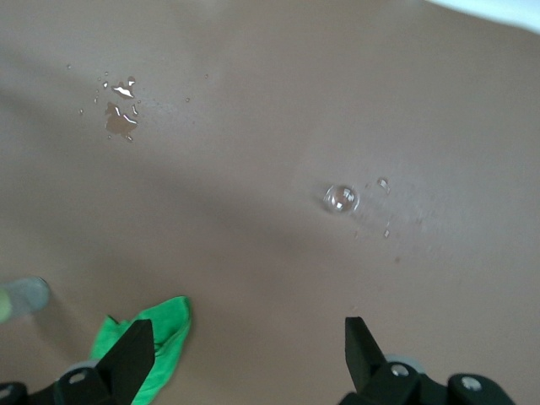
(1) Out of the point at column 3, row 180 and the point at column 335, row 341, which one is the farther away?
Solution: point at column 3, row 180
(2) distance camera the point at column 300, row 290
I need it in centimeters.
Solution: 57.8
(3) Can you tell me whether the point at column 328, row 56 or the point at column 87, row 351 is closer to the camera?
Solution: point at column 328, row 56
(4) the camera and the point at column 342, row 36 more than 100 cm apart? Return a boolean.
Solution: false
